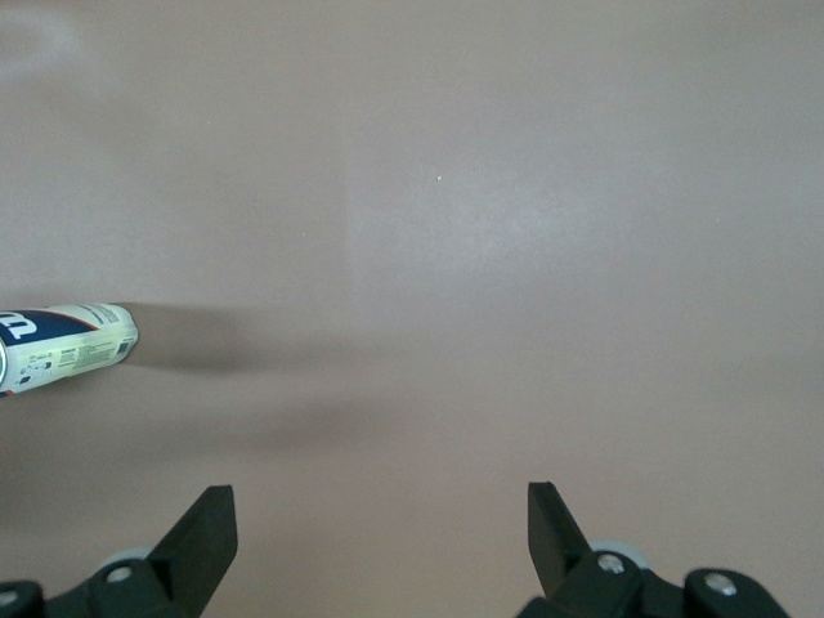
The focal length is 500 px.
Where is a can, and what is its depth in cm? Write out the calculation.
Location: (65, 344)
Endpoints: (64, 305), (70, 376)
Apparent size = √((70 - 64)² + (376 - 305)²) = 71 px
Physical size ≈ 7.2 cm
Depth = focal length × physical size / apparent size = 500 × 7.2 / 71 = 50.7 cm
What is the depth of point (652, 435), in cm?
61.1
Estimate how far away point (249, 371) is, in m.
0.599
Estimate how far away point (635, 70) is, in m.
0.582
